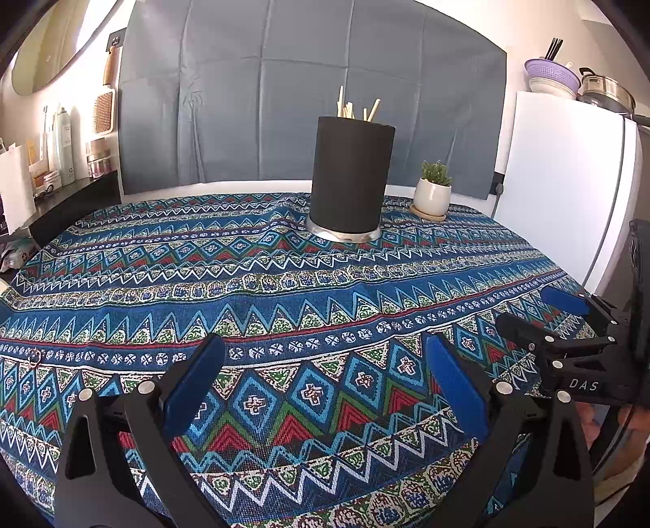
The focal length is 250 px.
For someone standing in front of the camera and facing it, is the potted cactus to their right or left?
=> left
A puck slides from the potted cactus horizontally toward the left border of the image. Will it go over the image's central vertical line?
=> yes
